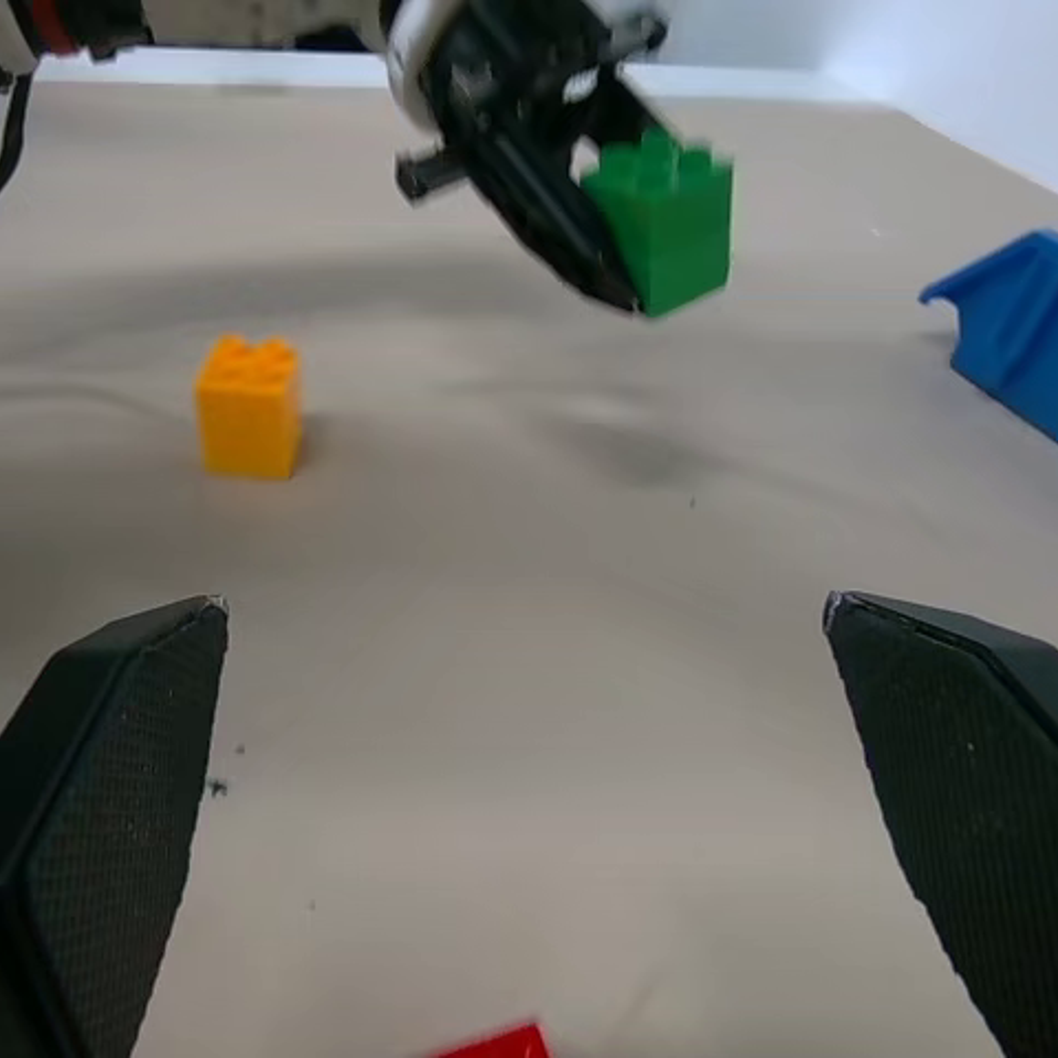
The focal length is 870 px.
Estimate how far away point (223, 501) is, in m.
0.30
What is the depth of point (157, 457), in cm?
31.9
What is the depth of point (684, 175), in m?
0.27
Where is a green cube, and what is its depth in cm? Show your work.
Pixel: (660, 188)
Opposite edges: (641, 144), (714, 289)
Size in the image = √((714 − 641)² + (289 − 144)²) = 162 px
True size ≈ 5.3 cm
Distance = focal length × true size / size in the image = 870 × 5.3 / 162 = 28.5 cm
